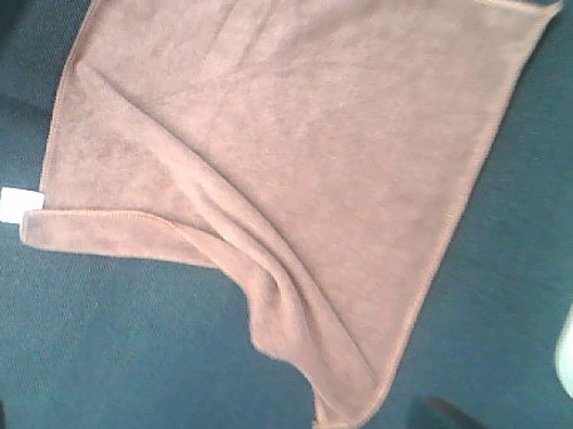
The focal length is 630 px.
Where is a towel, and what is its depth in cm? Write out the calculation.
Location: (304, 139)
Endpoints: (73, 49), (456, 224)
Span in the image = sqrt((456 - 73)**2 + (224 - 49)**2) = 421 px
Real span ~ 33.6 cm
Distance = focal length * real span / span in the image = 630 * 33.6 / 421 = 50.3 cm
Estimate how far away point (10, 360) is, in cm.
49.8
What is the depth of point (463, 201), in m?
0.43
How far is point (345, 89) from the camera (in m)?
0.47
